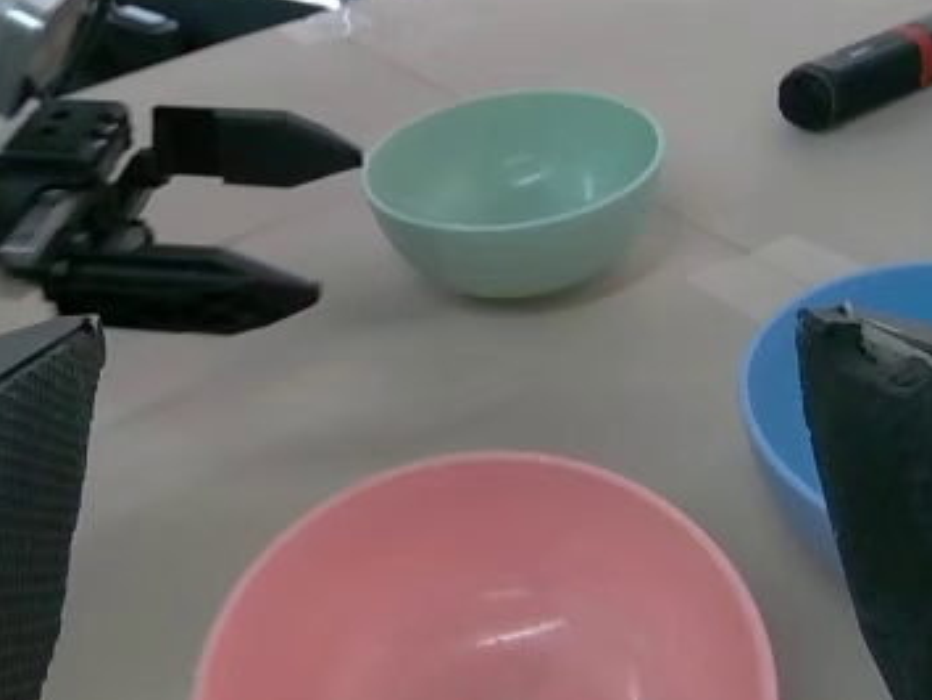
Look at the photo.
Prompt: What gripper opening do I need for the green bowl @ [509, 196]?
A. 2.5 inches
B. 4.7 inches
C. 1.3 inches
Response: B

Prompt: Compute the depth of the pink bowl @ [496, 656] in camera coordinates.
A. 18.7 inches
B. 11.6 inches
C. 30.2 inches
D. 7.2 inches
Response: B

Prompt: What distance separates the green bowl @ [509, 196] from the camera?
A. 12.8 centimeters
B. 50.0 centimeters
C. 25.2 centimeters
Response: B

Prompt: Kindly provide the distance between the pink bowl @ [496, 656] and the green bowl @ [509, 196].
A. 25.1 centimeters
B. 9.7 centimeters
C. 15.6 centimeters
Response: A

